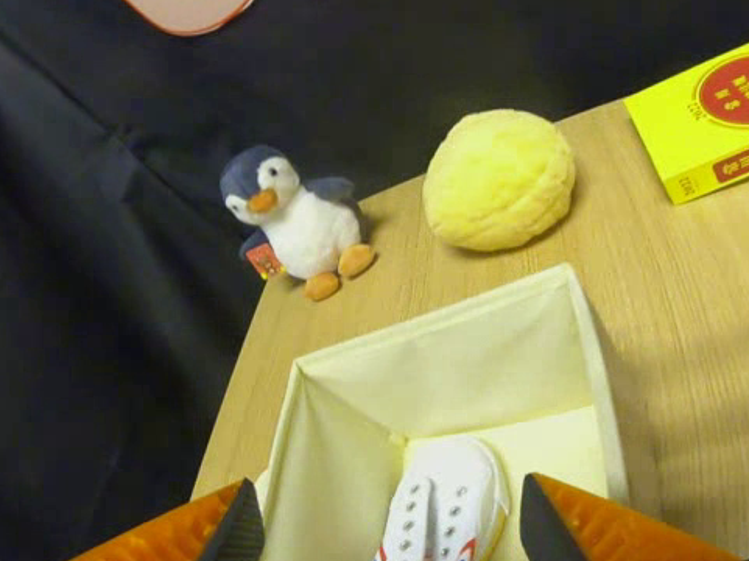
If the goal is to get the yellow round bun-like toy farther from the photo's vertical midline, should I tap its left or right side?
left
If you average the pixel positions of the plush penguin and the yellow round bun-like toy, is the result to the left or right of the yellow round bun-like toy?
left
